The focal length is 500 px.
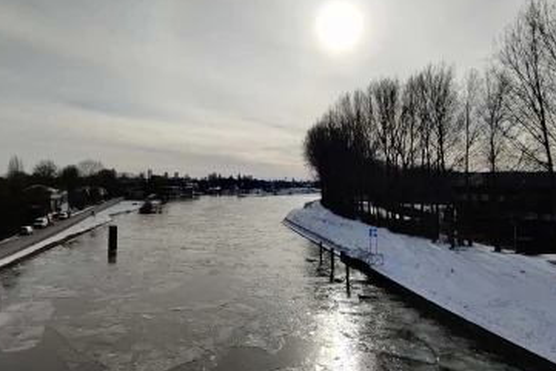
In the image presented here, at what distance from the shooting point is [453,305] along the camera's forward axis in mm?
21293

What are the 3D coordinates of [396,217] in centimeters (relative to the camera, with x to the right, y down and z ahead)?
(1116, 297, 4958)

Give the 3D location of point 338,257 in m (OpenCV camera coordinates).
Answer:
(4.14, 5.07, 36.66)

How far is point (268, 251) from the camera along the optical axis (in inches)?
1535

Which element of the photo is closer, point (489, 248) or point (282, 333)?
point (282, 333)

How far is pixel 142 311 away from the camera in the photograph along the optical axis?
19278 mm

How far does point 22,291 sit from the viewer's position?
21754mm

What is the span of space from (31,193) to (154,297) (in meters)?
47.5

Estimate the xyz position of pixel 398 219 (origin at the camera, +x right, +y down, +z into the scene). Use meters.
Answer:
(10.60, 2.92, 46.48)

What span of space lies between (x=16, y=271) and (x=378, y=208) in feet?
113

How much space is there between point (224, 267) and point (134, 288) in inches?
311

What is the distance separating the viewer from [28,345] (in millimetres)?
14816

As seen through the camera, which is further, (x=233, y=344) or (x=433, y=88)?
(x=433, y=88)

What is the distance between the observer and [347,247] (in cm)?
4055

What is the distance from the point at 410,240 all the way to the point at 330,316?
791 inches

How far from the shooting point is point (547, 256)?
33934 mm

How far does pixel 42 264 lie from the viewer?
29194 millimetres

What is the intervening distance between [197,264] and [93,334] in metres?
15.1

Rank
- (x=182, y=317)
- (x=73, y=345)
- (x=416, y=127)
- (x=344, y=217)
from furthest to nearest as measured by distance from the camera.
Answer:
1. (x=344, y=217)
2. (x=416, y=127)
3. (x=182, y=317)
4. (x=73, y=345)

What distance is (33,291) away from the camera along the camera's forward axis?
21839 millimetres

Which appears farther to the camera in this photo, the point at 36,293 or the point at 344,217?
the point at 344,217

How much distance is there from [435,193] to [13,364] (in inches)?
1312

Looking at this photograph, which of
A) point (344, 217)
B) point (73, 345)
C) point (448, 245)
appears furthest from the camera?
point (344, 217)
